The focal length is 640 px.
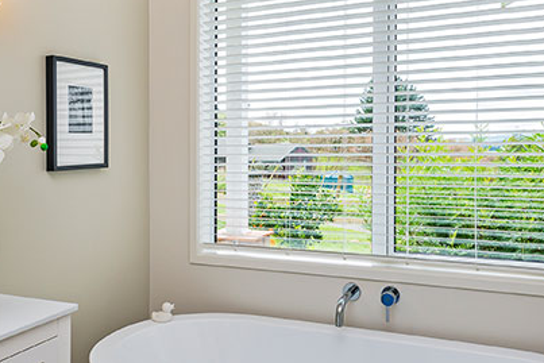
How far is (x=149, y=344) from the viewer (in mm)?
2534

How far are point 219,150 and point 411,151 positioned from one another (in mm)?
927

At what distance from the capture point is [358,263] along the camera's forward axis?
2826 millimetres

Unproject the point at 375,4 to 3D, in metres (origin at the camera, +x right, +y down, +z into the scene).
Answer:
(0.44, -0.75, 2.87)

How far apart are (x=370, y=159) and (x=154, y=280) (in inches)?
48.0

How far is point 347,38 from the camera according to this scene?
2912 millimetres

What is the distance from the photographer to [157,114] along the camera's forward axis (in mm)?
3179

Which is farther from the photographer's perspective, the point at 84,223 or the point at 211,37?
the point at 211,37

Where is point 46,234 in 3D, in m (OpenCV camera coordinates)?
(-0.90, 0.21, 2.47)

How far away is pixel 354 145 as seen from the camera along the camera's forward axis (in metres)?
2.91

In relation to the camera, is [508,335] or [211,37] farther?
[211,37]

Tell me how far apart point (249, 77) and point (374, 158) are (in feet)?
2.39

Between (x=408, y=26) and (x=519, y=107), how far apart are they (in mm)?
570

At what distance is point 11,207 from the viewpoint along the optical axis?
2292 millimetres

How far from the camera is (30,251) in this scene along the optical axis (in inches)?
93.6

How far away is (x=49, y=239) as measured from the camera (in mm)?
2480

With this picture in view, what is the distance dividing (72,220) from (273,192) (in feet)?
3.17

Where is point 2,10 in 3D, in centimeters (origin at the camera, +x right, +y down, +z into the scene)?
(-96, -61, 227)

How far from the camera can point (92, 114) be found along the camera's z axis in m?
2.73

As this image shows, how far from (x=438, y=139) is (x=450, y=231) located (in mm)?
385
